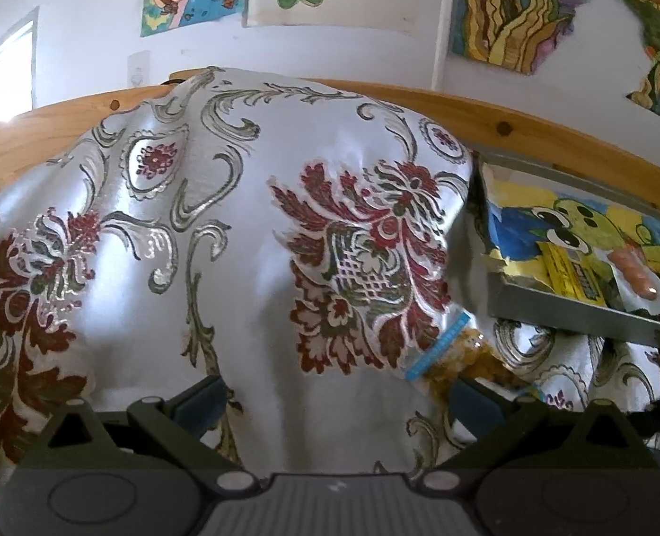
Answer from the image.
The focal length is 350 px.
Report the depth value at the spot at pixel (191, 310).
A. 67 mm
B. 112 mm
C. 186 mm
C
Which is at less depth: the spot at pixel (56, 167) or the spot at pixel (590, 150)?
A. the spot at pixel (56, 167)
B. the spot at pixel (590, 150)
A
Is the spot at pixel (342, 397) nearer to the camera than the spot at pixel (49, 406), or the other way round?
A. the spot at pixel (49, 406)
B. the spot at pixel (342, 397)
A
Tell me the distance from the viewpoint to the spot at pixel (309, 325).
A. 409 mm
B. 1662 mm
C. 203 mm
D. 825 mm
C
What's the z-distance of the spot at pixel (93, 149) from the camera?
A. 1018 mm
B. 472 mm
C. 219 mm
C
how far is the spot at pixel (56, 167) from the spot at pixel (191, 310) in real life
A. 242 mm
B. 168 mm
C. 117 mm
B
